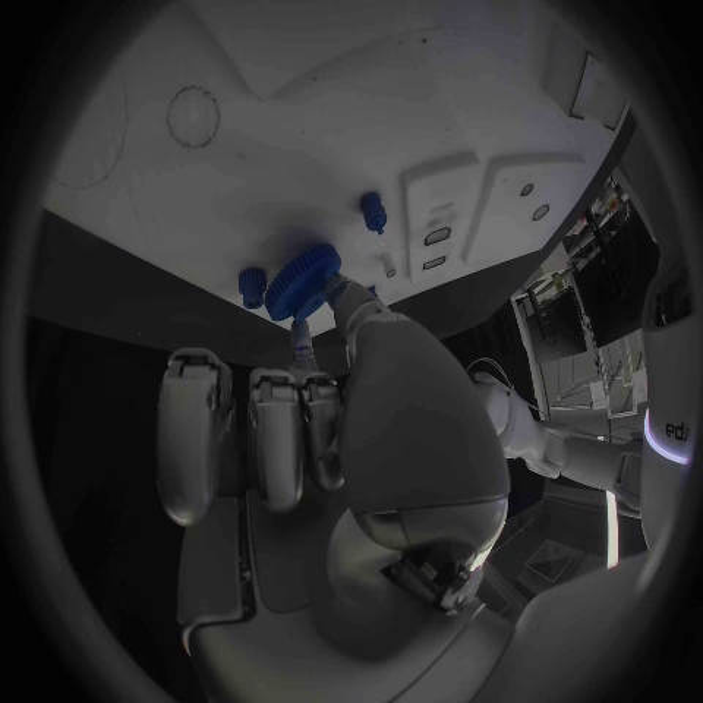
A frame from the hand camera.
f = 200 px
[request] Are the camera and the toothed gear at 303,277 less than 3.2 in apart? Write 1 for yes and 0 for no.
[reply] 0
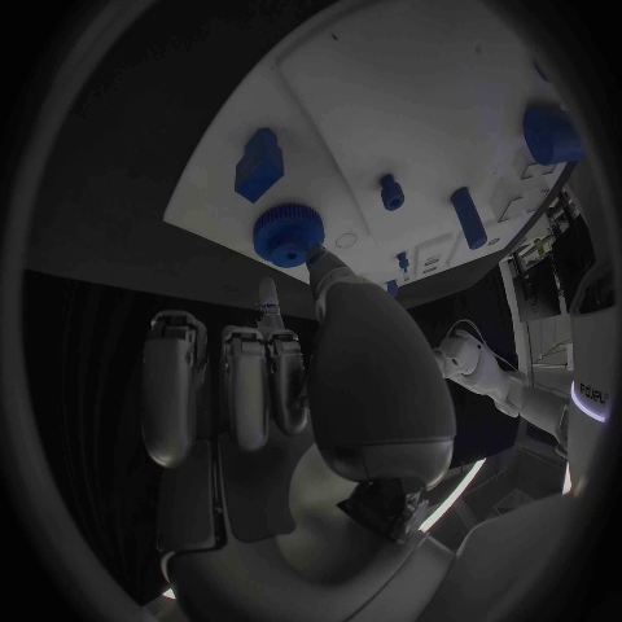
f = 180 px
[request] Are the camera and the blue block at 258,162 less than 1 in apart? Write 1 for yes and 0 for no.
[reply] 0
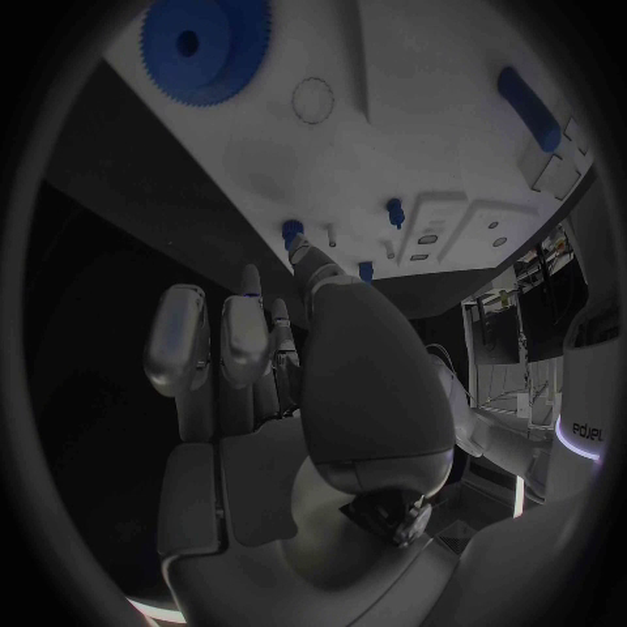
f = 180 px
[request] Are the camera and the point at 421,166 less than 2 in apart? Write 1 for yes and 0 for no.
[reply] 0
